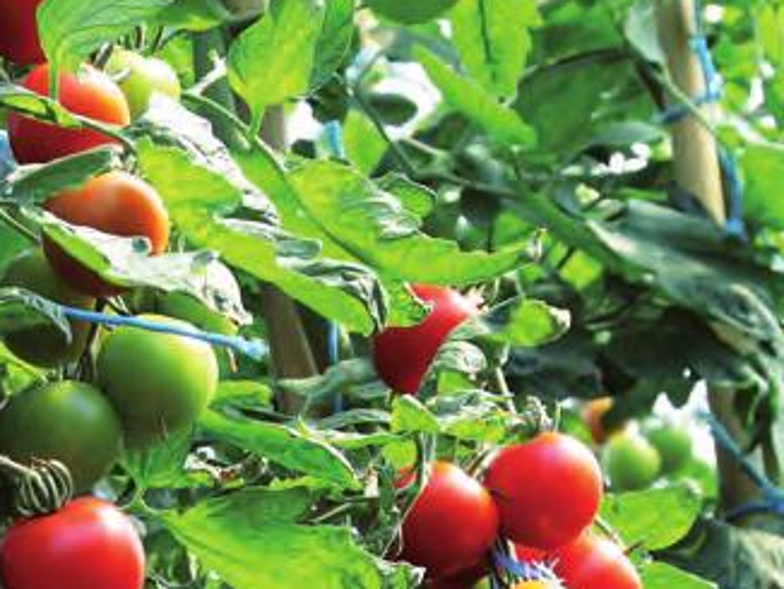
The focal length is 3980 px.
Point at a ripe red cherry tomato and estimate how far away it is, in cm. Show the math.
Pixel: (73, 568)
Endpoints: (3, 585), (140, 554)
Size in pixels = sqrt((140 - 3)^2 + (585 - 554)^2) = 140 px
Actual size ≈ 3.5 cm
Distance = focal length * actual size / size in pixels = 3980 * 3.5 / 140 = 99.5 cm
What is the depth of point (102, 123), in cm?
102.8
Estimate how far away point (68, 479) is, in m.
1.027
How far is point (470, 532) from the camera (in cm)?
121.3
